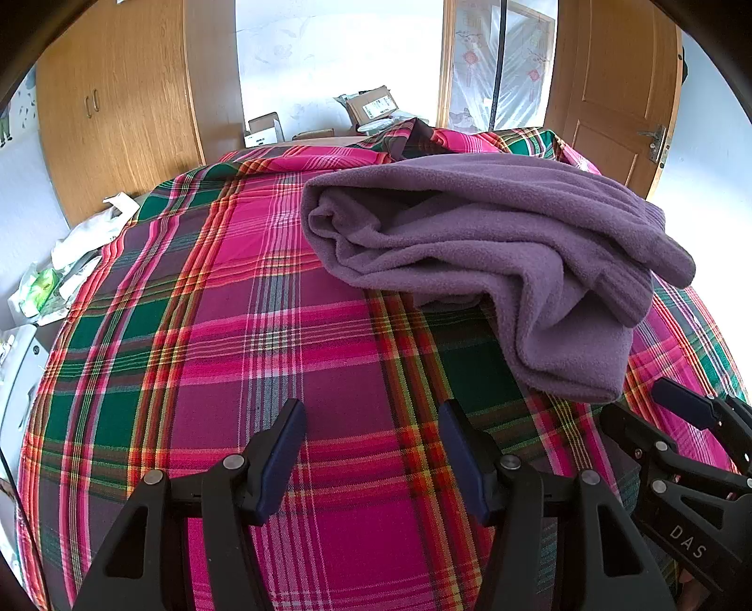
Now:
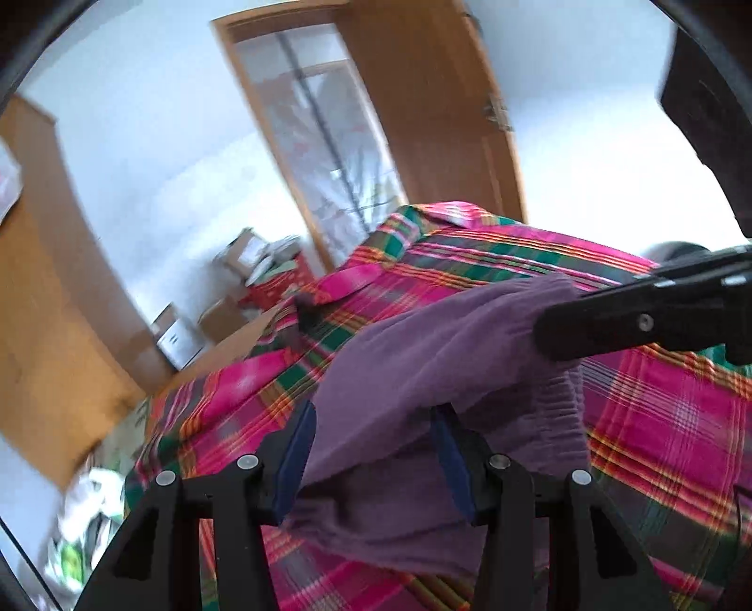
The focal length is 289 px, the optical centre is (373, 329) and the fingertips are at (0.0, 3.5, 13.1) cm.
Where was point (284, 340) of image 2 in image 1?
[387, 147]
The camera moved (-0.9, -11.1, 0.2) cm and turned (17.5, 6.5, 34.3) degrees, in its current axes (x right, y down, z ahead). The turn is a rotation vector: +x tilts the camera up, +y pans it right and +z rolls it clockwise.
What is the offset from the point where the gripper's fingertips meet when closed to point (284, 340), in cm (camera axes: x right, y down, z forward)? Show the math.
Match in image 1: (387, 147)
Lens distortion: too large to triangulate
Estimated depth ≈ 36.2 cm
Right of the camera ≈ -11.5 cm
Down from the camera ≈ 1.4 cm
Offset = (right, down, depth) − fingertips = (-11.5, 1.4, 36.2) − (0.0, 3.5, 13.1) = (-11.5, -2.1, 23.1) cm
Between the fingers? no
